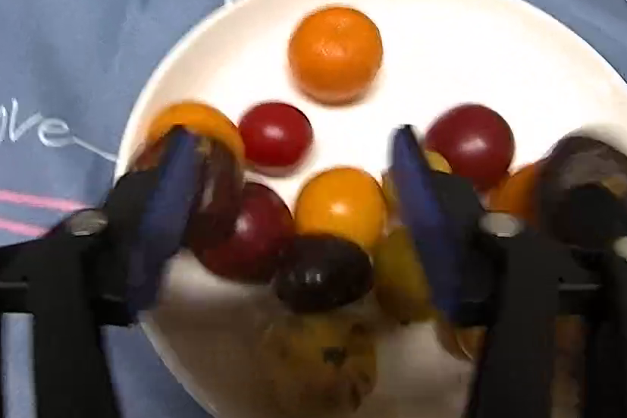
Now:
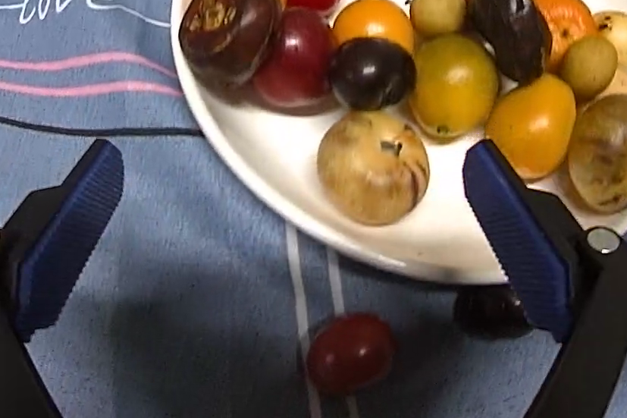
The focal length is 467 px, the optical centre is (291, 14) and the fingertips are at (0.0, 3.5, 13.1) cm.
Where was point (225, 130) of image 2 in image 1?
[162, 320]
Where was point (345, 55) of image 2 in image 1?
[294, 250]
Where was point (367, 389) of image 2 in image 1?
out of view
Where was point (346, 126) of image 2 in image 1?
[286, 334]
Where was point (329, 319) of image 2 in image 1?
out of view
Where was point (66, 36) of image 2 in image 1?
[19, 165]
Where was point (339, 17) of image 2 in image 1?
[302, 189]
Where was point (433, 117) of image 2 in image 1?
[392, 309]
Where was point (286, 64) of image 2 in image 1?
[236, 245]
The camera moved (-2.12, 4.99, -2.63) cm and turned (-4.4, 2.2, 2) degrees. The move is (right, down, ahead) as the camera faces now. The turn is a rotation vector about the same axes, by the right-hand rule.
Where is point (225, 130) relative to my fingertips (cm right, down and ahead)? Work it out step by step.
Same point in image 1: (162, 320)
Lens distortion: too large to triangulate
Estimated depth: about 15.7 cm
Right of the camera = (x - centre x) * depth / focal length = (225 - 291) * 15.7 / 467 = -2.2 cm
Down from the camera = (y - centre y) * depth / focal length = (130 - 14) * 15.7 / 467 = 3.9 cm
Offset = (right, down, depth) - fingertips = (-2.2, 3.9, 15.7) - (0.0, 3.5, 13.1) = (-2.2, 0.4, 2.6) cm
Is that point where the fingertips would close? no
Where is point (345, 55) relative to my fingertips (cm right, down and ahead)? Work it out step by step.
Same point in image 1: (294, 250)
Lens distortion: too large to triangulate
Estimated depth: about 15.8 cm
Right of the camera = (x - centre x) * depth / focal length = (345 - 291) * 15.8 / 467 = 1.8 cm
Down from the camera = (y - centre y) * depth / focal length = (55 - 14) * 15.8 / 467 = 1.4 cm
Offset = (right, down, depth) - fingertips = (1.8, 1.4, 15.8) - (0.0, 3.5, 13.1) = (1.8, -2.1, 2.7) cm
Is that point where the fingertips would close? no
